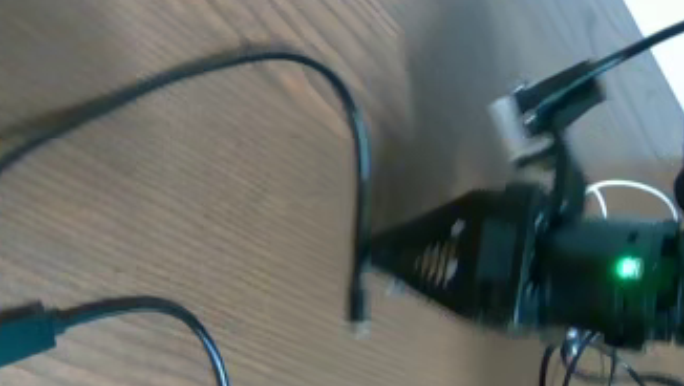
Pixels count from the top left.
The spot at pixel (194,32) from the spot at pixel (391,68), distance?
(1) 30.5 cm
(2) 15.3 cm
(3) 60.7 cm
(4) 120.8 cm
2
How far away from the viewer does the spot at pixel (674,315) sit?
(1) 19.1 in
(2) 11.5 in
2
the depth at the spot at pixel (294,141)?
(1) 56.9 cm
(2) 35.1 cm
2
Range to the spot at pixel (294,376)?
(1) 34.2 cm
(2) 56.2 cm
1
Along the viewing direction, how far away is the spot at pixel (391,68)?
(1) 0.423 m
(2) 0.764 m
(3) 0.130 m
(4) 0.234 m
1
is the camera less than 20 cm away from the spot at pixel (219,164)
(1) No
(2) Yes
1
